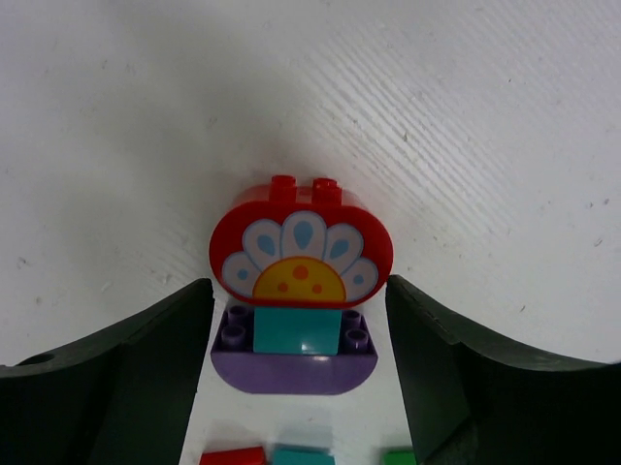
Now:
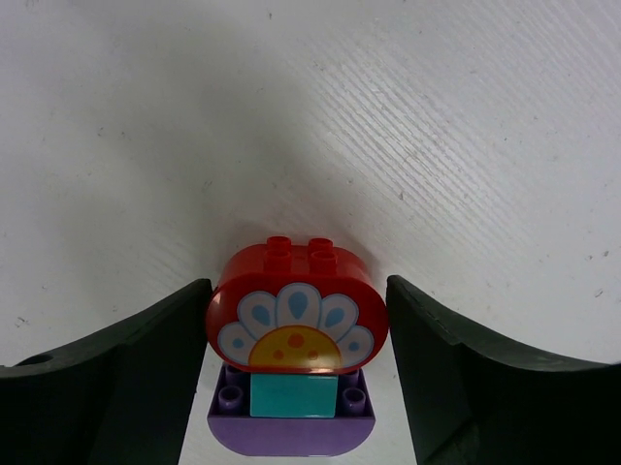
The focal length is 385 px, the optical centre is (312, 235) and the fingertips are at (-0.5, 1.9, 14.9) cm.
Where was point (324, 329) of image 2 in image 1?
[329, 261]
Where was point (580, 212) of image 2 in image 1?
[582, 158]
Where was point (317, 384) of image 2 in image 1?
[321, 319]
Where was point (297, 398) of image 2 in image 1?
[301, 334]
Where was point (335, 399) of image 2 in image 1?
[338, 337]
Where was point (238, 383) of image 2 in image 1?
[241, 323]
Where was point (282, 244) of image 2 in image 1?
[286, 181]
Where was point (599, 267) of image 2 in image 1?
[599, 215]
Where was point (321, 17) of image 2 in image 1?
out of view
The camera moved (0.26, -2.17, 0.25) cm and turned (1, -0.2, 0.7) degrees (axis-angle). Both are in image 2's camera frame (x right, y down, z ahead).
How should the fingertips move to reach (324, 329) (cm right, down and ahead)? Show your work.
In image 1: (329, 261)
Lens distortion: small
Without the rotation = (329, 261) rotated by (-1, 0.2, -0.7) degrees = (331, 268)
Parallax in y = 268 − 329 = -61 px
Pixels from centre = 268 − 235 = 33 px
Depth = (focal length × move down − pixels from centre × move ahead) / parallax = (385 × (-2.17) − 33 × 0.25) / (-61) = (-835.45 − 8.25) / (-61) = -843.7 / (-61) = 13.8 cm
Right of the camera = (x − centre x) × depth / focal length = (324 − 312) × 13.8 / 385 = 0.4 cm
Down from the camera = (y − centre y) × depth / focal length = (329 − 235) × 13.8 / 385 = 3.4 cm
Offset = (right, down, depth) − fingertips = (0.4, 3.4, 13.8) − (-0.5, 1.9, 14.9) = (0.9, 1.5, -1.1) cm
Would closing now pinch that exact spot? yes
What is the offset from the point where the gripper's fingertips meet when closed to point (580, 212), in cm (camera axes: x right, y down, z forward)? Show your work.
In image 1: (582, 158)
Lens distortion: small
Without the rotation = (582, 158) rotated by (-1, 0.2, -0.7) degrees = (582, 161)
Parallax in y = 161 − 212 = -51 px
Pixels from centre = 161 − 235 = -74 px
Depth = (focal length × move down − pixels from centre × move ahead) / parallax = (385 × (-2.17) − (-74) × 0.25) / (-51) = (-835.45 − (-18.5)) / (-51) = -816.95 / (-51) = 16.0 cm
Right of the camera ≈ 11.3 cm
Down from the camera ≈ -1.0 cm
Offset = (right, down, depth) − fingertips = (11.3, -1.0, 16.0) − (-0.5, 1.9, 14.9) = (11.8, -2.9, 1.1) cm
Would closing now pinch that exact spot? no
